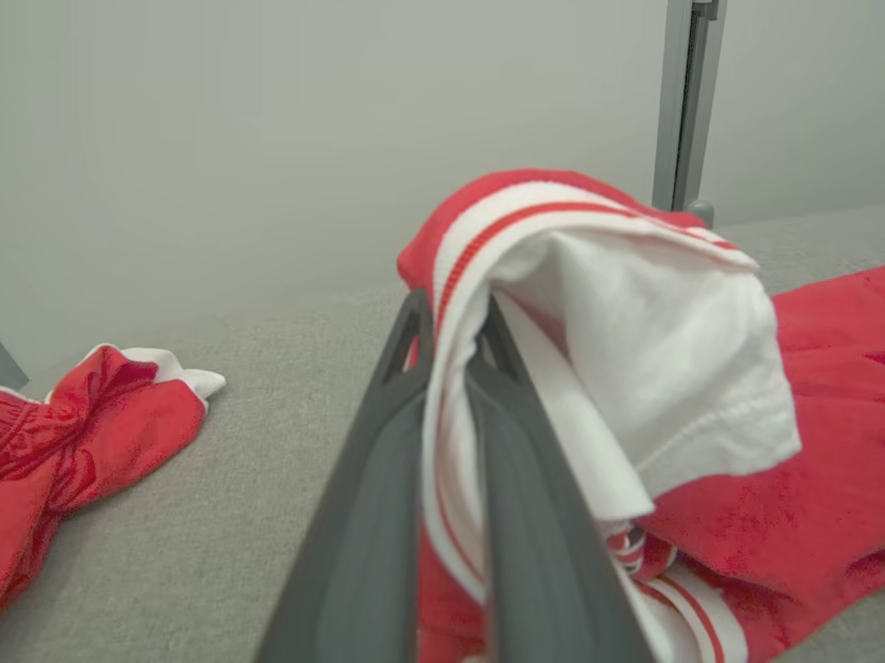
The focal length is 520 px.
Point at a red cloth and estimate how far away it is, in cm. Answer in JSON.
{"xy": [795, 534], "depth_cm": 15.5}
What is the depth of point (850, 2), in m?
0.57
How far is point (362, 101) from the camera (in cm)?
59.0
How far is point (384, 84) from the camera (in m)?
0.58
